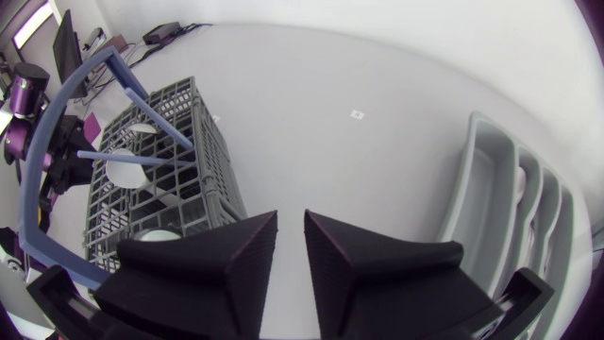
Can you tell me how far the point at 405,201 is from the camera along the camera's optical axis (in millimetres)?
226

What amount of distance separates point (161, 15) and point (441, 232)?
1.365 m

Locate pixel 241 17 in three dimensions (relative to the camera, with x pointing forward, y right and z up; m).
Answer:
(0.609, -0.180, 0.489)

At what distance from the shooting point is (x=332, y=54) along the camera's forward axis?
417mm

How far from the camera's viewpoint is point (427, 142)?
266mm

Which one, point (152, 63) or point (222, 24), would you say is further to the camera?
point (222, 24)

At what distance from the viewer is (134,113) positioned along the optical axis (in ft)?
0.665

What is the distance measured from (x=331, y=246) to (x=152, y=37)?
43.08 inches

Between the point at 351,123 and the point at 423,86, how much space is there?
7.14 inches

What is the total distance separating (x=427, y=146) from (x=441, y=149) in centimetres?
2.3

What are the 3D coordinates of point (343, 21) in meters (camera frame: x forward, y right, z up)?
(0.453, 0.125, 0.349)

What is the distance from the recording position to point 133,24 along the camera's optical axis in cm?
102.2

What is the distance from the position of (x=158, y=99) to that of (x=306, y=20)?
0.478 m

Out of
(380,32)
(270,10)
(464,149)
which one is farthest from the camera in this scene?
(270,10)

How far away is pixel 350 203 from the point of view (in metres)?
0.236

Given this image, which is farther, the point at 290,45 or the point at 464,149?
the point at 290,45

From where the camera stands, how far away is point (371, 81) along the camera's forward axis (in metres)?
0.351

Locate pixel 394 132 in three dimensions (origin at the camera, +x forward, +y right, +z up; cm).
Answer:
(28.3, 14.6, 3.8)

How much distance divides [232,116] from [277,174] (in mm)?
143

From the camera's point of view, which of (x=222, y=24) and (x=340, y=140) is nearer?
(x=340, y=140)

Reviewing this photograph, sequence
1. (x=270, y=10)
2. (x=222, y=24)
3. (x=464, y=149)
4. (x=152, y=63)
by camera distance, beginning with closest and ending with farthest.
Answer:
(x=464, y=149) → (x=270, y=10) → (x=152, y=63) → (x=222, y=24)

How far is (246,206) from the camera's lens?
0.252 m

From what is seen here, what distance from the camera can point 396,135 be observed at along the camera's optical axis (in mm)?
280
